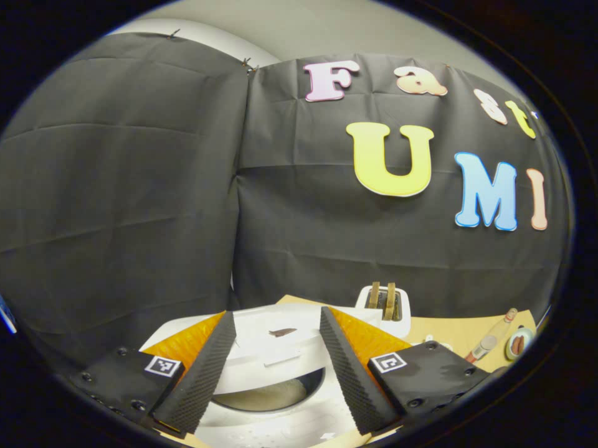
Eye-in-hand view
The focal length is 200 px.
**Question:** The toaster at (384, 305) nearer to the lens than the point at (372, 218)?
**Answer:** yes

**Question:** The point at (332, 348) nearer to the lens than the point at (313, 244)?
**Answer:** yes

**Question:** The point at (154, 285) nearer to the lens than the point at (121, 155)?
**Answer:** no

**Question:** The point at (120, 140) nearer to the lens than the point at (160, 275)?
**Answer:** yes

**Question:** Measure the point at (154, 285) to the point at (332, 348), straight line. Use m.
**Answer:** 0.781 m

